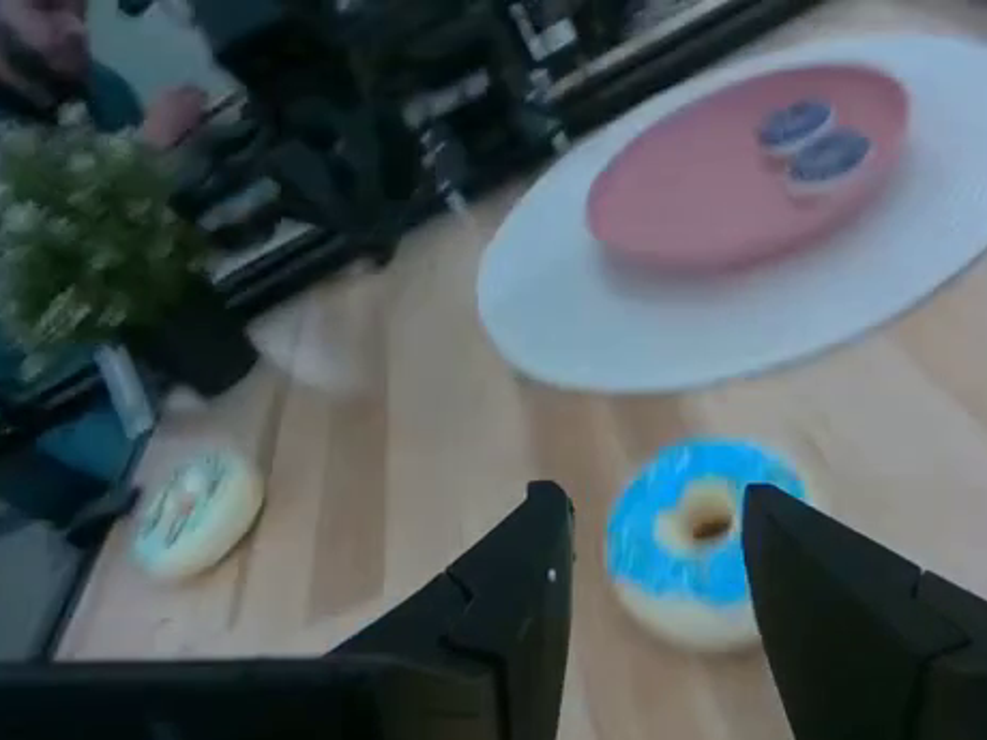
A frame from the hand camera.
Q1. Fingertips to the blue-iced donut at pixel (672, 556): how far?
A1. Close to 13.9 centimetres.

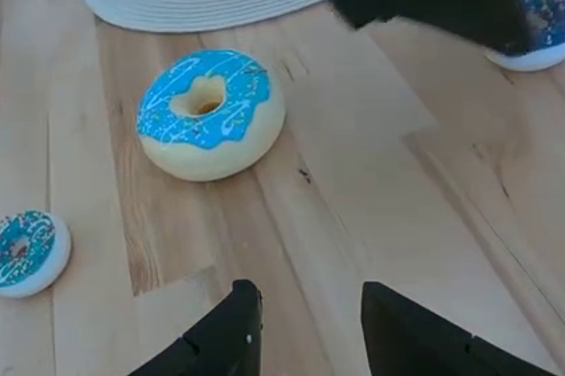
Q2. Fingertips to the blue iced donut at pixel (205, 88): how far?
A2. Close to 16.9 centimetres.

